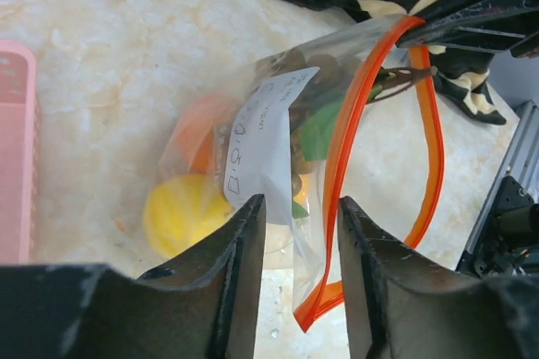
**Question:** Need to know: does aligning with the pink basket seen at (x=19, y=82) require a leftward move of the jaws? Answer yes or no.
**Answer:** Yes.

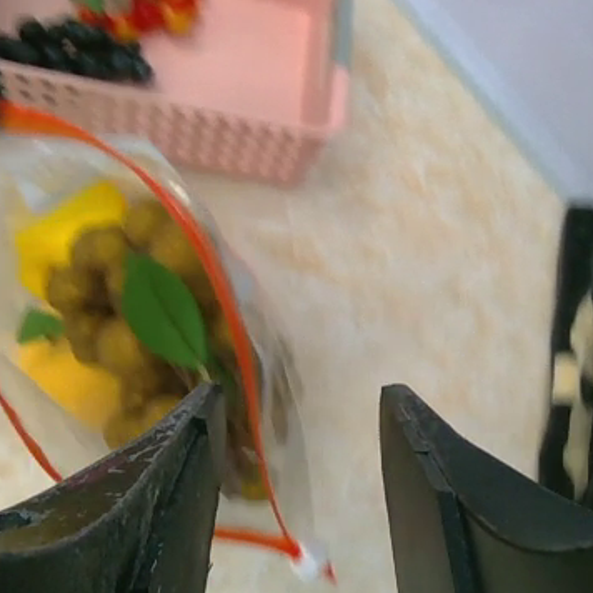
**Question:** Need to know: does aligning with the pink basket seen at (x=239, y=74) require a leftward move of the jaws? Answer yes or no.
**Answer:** Yes.

